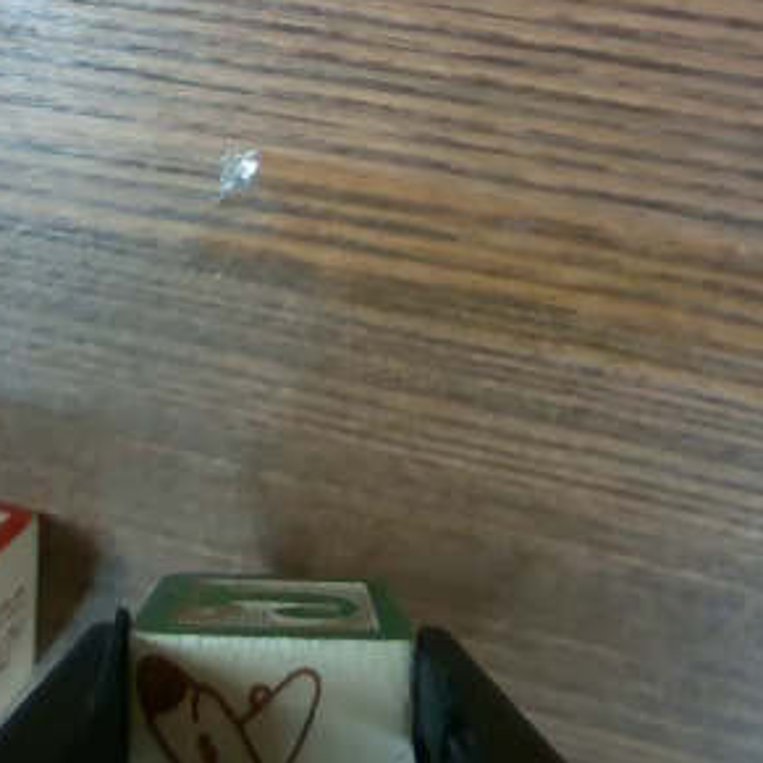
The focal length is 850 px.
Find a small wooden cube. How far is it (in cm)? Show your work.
Pixel: (268, 656)
Opposite edges: (132, 701), (410, 701)
Size in the image = 410 - 132 = 278 px
Physical size ≈ 2.8 cm
Depth = focal length × physical size / size in the image = 850 × 2.8 / 278 = 8.6 cm
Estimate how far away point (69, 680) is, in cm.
7.7
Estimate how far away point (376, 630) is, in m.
0.09
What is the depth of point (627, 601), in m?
0.12
